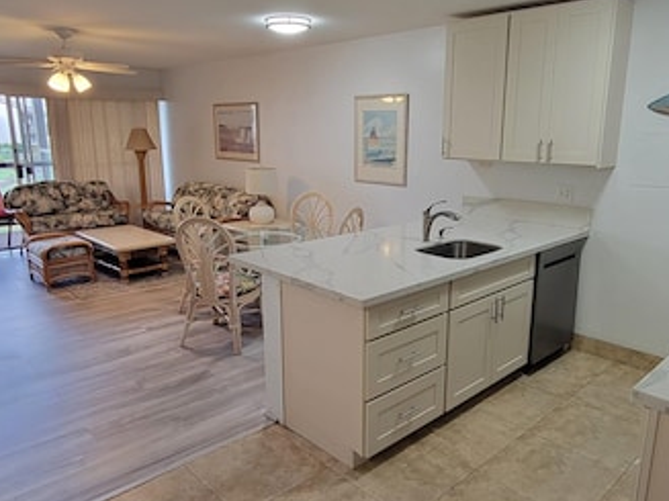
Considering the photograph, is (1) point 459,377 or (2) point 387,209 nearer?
(1) point 459,377

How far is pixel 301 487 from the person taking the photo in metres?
2.34

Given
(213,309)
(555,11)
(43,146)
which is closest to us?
(555,11)

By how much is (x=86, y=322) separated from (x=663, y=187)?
4195mm

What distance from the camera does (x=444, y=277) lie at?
2.49 metres

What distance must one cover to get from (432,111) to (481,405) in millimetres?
2265

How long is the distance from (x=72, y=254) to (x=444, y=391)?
13.6 feet

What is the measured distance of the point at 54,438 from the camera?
9.08 ft

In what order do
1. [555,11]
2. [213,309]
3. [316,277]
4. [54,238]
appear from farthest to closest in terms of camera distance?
[54,238] > [213,309] > [555,11] > [316,277]

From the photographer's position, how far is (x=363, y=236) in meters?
3.33

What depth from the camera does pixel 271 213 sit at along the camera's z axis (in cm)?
577

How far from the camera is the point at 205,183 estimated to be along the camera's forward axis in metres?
7.04

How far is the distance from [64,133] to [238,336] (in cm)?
491

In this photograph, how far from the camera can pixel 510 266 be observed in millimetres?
2954

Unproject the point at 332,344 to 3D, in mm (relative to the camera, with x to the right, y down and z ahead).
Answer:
(-3, 419, 2428)

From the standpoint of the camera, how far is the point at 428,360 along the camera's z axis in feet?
8.43

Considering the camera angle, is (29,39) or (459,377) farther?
(29,39)

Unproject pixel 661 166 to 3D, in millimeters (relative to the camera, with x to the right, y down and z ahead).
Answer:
(1946, -497, 3121)

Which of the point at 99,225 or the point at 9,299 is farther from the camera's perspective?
the point at 99,225

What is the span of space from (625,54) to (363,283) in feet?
7.20

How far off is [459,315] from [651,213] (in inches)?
59.7

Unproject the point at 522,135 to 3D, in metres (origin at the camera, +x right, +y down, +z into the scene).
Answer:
(1.21, -0.73, 3.39)

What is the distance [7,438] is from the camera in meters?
2.77
